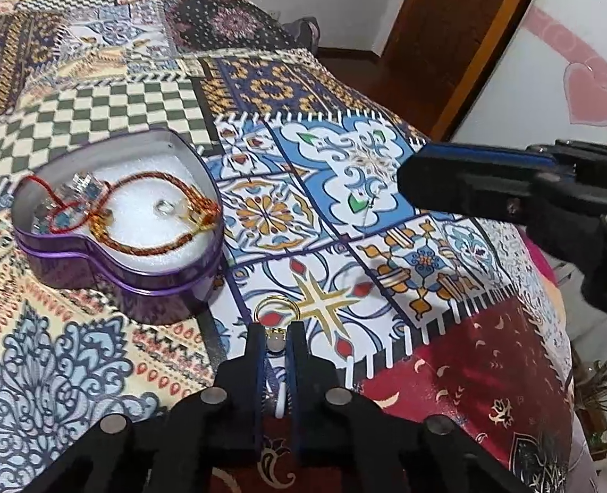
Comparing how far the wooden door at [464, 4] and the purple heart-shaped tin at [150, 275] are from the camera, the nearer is the purple heart-shaped tin.
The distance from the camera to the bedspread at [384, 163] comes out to 26 cm.
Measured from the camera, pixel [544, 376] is 15 cm away.
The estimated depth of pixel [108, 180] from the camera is 13 cm.
